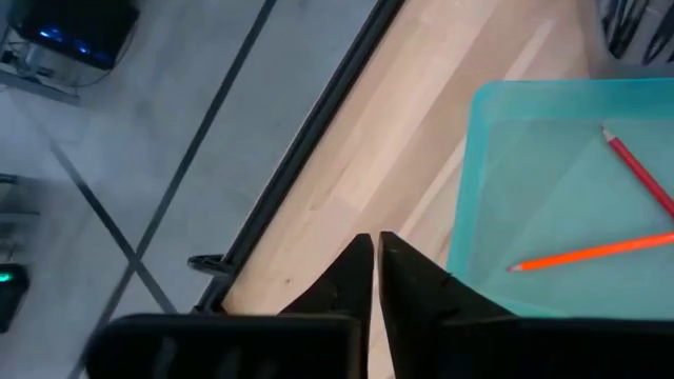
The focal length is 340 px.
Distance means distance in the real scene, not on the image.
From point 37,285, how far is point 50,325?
0.35m

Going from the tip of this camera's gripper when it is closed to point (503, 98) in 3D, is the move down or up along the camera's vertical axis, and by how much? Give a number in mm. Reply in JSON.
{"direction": "up", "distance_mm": 101}

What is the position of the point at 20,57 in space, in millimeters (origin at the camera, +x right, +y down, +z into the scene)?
(-2146, -910, 2269)

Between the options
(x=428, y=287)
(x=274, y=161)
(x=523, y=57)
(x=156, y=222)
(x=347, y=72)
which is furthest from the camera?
(x=156, y=222)

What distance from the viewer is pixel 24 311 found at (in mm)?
2437

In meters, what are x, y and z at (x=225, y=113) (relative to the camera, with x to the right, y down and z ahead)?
(-0.588, -0.411, 1.750)

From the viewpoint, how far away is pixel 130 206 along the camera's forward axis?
2026 millimetres

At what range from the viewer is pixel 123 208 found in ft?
6.73

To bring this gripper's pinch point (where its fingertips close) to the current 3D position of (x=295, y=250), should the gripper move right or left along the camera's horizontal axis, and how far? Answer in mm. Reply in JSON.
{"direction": "left", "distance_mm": 67}

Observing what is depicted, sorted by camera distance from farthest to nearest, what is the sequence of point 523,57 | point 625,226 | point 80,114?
point 80,114
point 523,57
point 625,226

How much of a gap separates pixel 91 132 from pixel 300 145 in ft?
8.51

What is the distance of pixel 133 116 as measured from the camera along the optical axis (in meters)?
2.15

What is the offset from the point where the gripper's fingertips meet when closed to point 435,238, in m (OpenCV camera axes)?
(0.087, 0.028, 0.240)

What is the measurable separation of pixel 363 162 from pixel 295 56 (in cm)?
135.4

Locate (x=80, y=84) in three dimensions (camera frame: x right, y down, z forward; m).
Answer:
(-1.933, -0.806, 2.508)

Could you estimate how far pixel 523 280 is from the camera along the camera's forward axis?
1.000ft

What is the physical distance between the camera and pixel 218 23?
1.89 meters

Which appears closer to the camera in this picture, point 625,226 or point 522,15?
point 625,226

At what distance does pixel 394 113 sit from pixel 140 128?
85.03 inches

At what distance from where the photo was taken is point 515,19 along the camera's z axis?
0.34 meters

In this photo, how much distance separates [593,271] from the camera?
0.28 meters

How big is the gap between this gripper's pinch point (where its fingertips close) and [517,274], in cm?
25.6

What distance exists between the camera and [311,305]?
0.206 feet

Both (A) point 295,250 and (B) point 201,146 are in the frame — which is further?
(B) point 201,146

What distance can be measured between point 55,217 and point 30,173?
0.62 metres

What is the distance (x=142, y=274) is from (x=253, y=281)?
174.6 cm

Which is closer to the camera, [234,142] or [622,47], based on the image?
[622,47]
